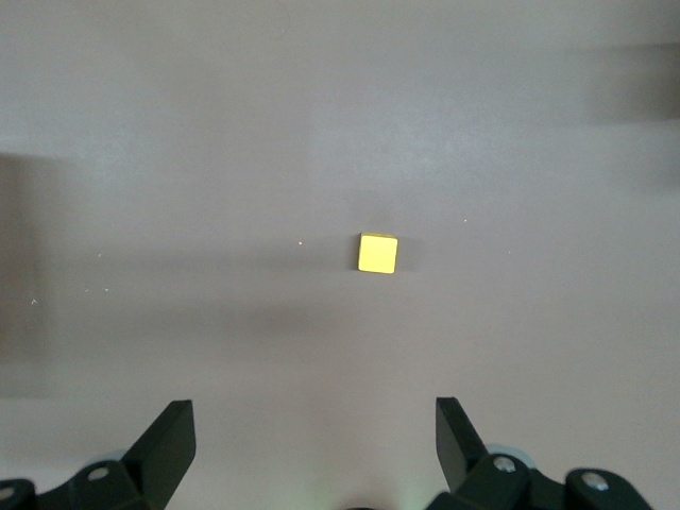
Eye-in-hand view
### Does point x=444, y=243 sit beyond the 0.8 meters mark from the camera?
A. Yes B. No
B.

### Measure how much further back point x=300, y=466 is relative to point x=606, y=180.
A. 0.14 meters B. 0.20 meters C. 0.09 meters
C.

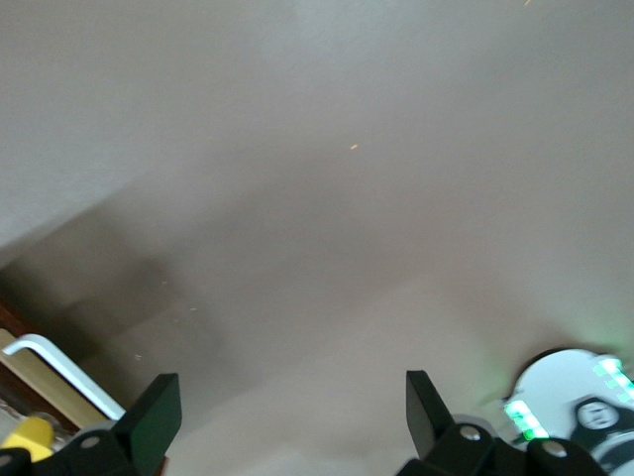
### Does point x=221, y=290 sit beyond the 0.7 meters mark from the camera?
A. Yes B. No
B.

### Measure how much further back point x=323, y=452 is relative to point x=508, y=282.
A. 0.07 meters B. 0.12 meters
B.

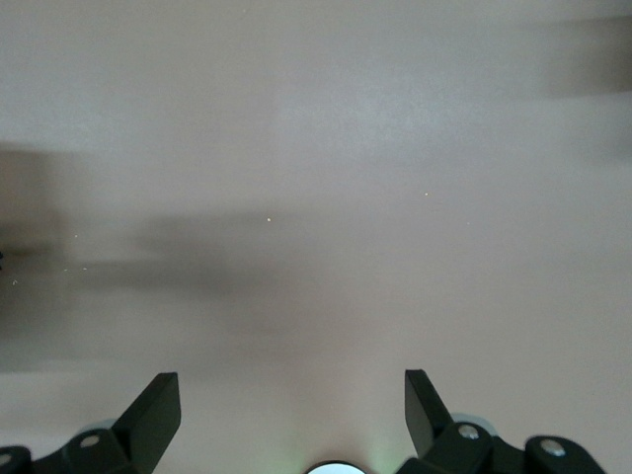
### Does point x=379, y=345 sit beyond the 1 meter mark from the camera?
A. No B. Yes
A.

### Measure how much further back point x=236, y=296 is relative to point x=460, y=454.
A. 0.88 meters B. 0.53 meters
B.

